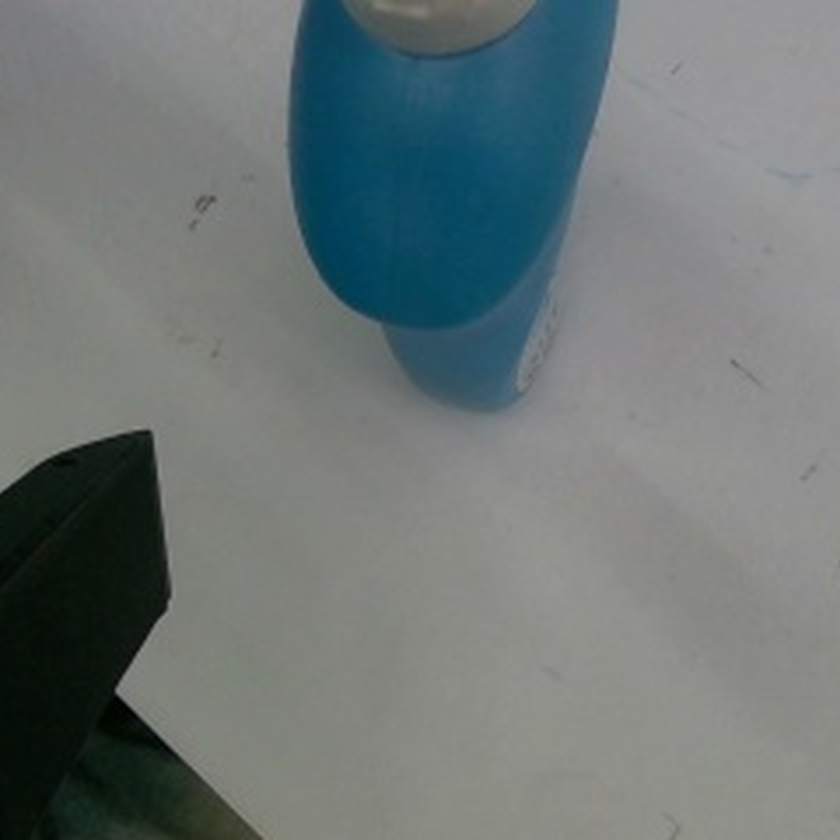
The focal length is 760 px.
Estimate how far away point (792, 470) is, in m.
0.263
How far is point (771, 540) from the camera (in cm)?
26.1
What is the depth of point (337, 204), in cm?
12.5
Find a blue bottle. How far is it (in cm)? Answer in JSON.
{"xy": [446, 85], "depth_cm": 10.9}
